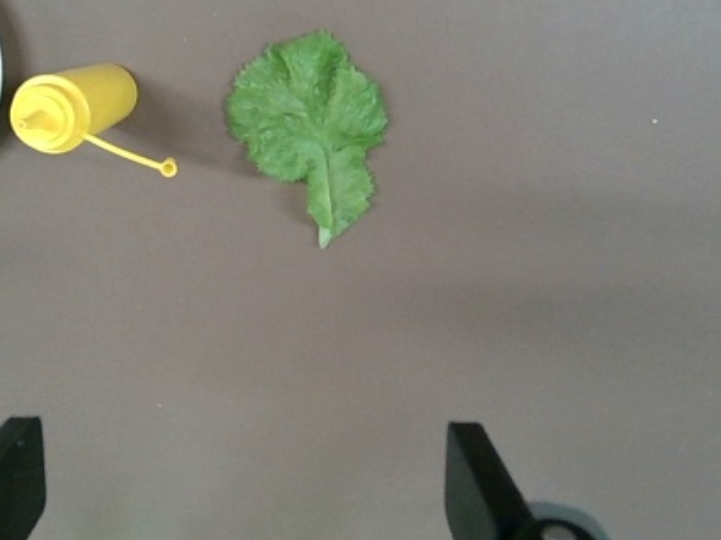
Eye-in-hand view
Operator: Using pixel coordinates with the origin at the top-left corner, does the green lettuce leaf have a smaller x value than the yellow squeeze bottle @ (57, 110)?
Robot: No
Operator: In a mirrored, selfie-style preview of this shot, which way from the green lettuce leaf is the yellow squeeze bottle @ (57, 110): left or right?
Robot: Right
